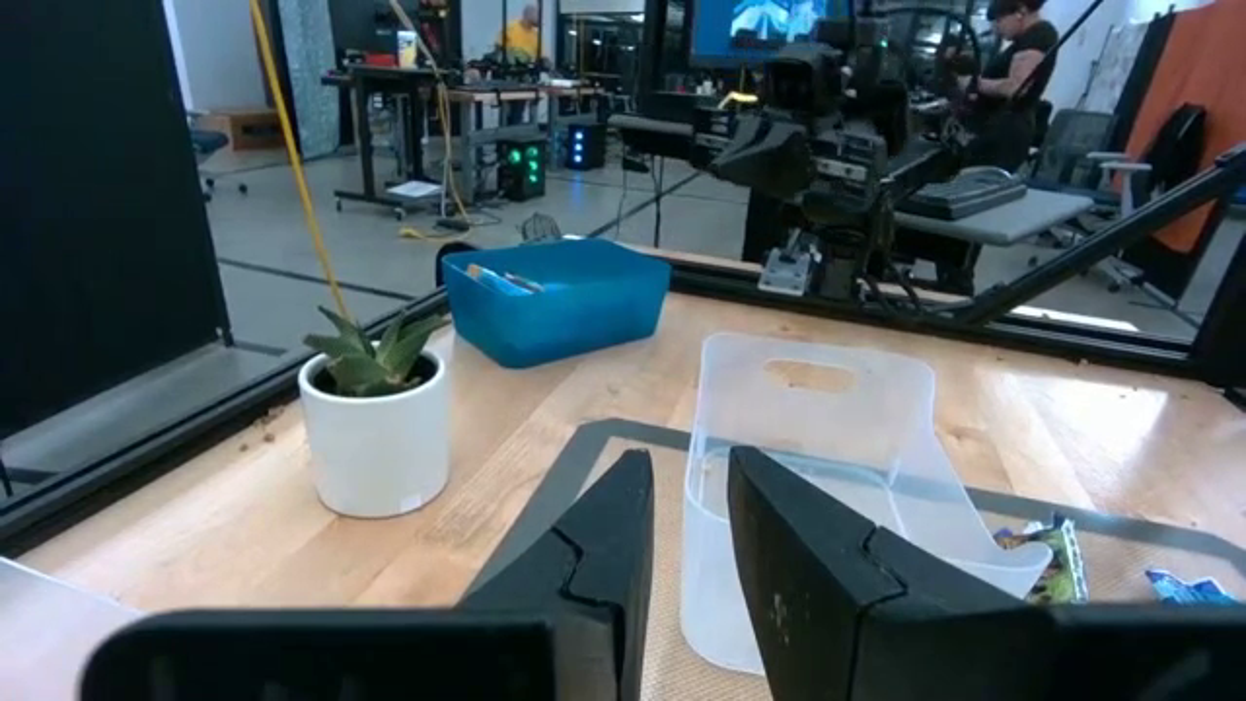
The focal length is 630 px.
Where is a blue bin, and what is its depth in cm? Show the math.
Pixel: (594, 310)
Opposite edges: (453, 314), (664, 291)
Size in the image = sqrt((664 - 453)**2 + (314 - 291)**2) = 212 px
Actual size ~ 19.4 cm
Distance from the camera = focal length * actual size / size in the image = 630 * 19.4 / 212 = 57.7 cm
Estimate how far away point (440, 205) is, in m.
3.606
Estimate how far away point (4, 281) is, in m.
1.448
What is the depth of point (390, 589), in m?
0.303
